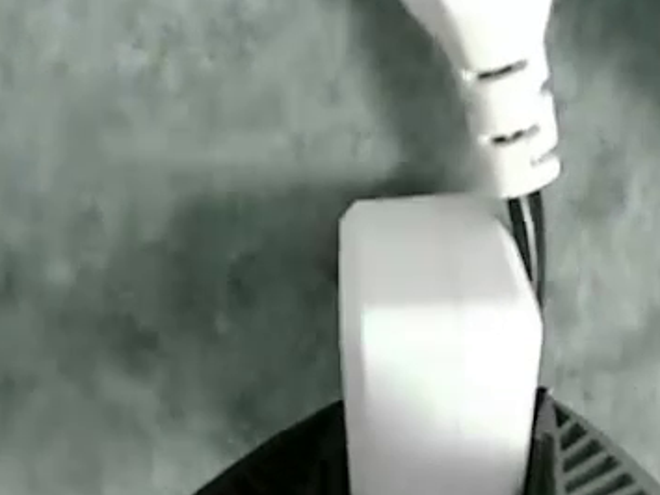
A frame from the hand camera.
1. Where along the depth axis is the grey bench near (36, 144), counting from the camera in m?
Depth: 0.107 metres.
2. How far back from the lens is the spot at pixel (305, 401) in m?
0.123 metres from the camera.
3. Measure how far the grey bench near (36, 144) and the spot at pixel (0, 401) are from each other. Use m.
Looks like 0.041 metres.
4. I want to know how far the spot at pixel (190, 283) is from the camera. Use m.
Around 0.115 metres.
